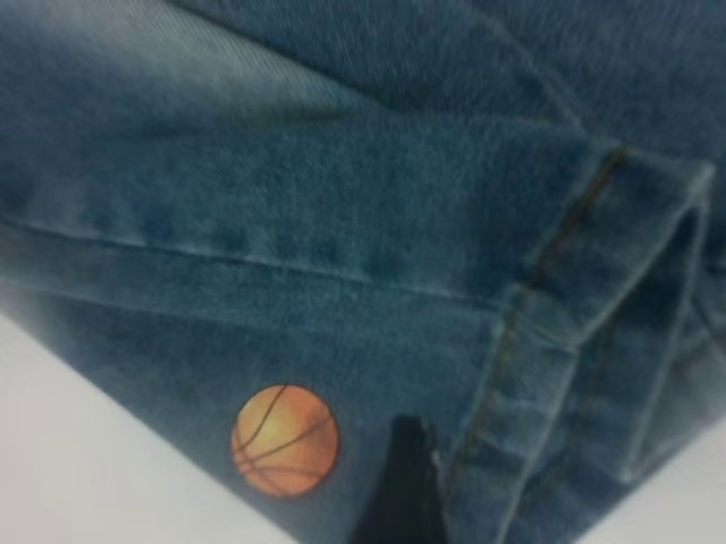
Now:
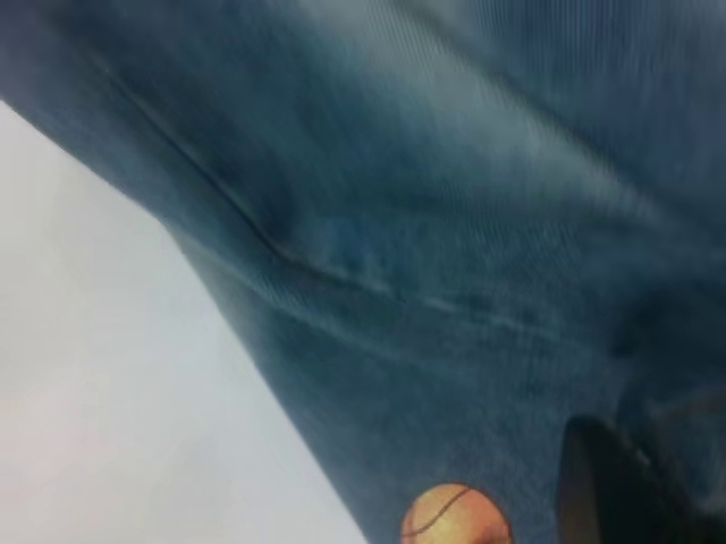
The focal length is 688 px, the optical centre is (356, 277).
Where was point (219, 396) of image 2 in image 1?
[21, 373]
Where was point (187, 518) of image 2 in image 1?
[29, 496]
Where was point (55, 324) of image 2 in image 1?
out of view
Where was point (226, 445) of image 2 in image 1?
[44, 417]
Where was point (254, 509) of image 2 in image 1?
[91, 465]
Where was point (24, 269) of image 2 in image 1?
out of view
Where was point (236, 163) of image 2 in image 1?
out of view
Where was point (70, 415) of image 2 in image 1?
out of view
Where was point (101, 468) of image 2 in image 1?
out of view
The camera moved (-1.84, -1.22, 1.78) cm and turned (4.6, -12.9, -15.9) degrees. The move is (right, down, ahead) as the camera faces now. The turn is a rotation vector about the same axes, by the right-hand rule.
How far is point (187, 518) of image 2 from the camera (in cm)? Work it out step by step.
In image 1: (29, 496)
Lens distortion: small
Without the rotation = (29, 496) rotated by (-4.6, 12.9, 15.9) degrees = (146, 464)
Shift in y = 464 − 518 = -54 px
Pixels from centre = 464 − 277 = 187 px
Depth = (focal length × move down − pixels from centre × move ahead) / shift = (688 × (-1.22) − 187 × 1.78) / (-54) = (-839.36 − 332.86) / (-54) = -1172.22 / (-54) = 21.7 cm
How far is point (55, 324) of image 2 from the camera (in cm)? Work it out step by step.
In image 1: out of view, so can't triangulate
Depth ≈ 24.6 cm
